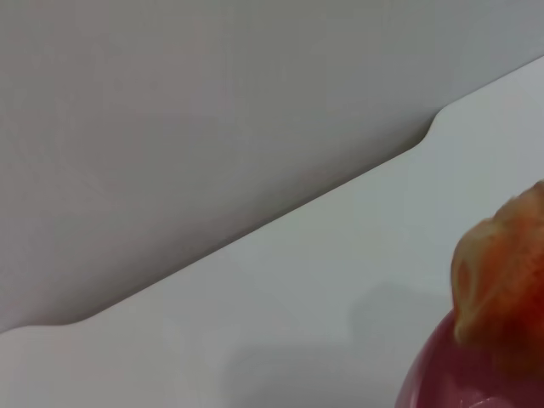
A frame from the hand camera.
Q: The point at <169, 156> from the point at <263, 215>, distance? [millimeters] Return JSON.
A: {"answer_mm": 126}
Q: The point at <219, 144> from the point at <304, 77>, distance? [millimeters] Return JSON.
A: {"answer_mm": 76}
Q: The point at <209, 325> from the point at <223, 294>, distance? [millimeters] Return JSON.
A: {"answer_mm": 26}
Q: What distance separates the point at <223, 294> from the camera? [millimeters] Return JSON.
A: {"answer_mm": 384}
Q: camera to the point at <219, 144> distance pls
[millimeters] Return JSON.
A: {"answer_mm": 368}
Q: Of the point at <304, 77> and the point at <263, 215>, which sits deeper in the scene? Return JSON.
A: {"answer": "point at <263, 215>"}
